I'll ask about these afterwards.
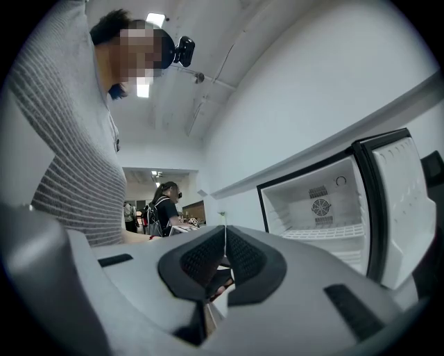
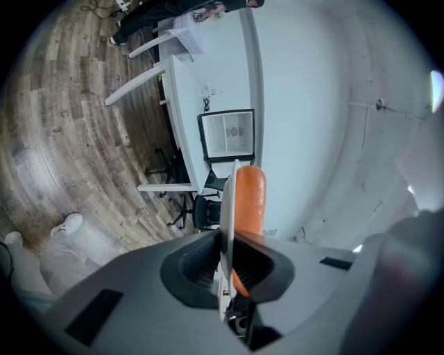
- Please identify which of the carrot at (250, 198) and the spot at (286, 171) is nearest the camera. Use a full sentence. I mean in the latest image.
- Comparing the carrot at (250, 198) and the spot at (286, 171), the smaller distance from the camera belongs to the carrot at (250, 198).
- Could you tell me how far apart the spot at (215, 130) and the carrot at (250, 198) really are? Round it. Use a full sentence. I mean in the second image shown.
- A string stretched from the spot at (215, 130) to the carrot at (250, 198) would measure 107cm.
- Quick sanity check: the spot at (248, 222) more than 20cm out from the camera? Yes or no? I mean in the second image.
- No.
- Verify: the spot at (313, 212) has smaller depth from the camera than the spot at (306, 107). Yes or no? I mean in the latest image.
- No.
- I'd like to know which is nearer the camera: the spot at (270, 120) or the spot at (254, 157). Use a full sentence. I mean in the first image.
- Between the spot at (270, 120) and the spot at (254, 157), the one more in the foreground is the spot at (270, 120).
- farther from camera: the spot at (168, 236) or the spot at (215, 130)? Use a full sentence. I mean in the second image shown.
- For the spot at (168, 236) versus the spot at (215, 130), the deeper object is the spot at (168, 236).
